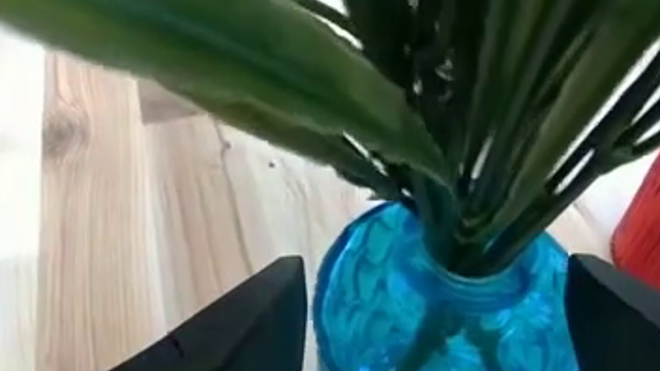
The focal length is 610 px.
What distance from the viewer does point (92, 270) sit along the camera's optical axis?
0.783 feet

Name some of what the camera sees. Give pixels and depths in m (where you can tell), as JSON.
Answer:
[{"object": "blue glass vase", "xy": [447, 332]}, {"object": "stems", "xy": [514, 66], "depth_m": 0.071}]

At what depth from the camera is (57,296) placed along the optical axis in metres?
0.232

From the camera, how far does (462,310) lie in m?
0.117

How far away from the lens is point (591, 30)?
67 mm

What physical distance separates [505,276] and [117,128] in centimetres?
22.0

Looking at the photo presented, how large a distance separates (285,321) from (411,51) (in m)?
0.042

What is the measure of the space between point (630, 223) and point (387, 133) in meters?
0.188

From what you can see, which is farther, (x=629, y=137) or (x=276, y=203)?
(x=276, y=203)

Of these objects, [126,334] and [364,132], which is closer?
[364,132]

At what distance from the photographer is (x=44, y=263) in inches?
9.50

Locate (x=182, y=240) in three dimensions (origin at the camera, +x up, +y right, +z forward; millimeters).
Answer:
(-22, -58, 246)

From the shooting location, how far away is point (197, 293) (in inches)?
9.07

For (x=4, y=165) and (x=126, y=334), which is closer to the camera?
(x=126, y=334)

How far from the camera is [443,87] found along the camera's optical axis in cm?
7.8

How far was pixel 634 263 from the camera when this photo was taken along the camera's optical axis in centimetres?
21.9

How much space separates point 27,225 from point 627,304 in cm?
23.7

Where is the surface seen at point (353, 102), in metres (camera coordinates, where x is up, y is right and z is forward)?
(0.009, 0.003, 0.063)
